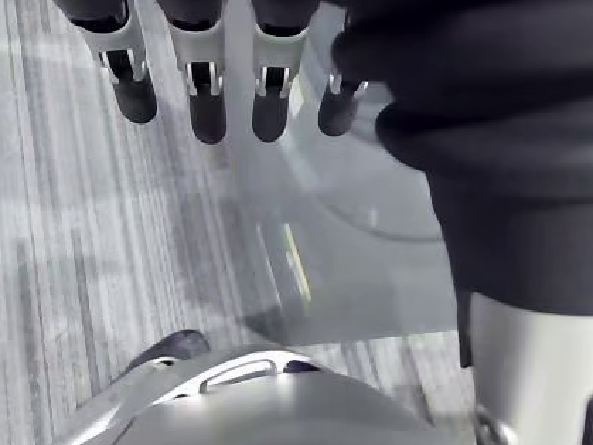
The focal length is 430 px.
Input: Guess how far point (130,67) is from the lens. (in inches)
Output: Roughly 5.4 in.
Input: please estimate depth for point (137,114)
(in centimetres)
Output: The camera is 16.0 cm from point (137,114).
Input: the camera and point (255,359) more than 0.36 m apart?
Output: No
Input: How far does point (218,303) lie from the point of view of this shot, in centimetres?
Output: It's roughly 56.3 cm from the lens.
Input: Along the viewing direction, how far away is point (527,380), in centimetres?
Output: 8.6 cm, roughly.
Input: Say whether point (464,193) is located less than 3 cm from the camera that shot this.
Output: No
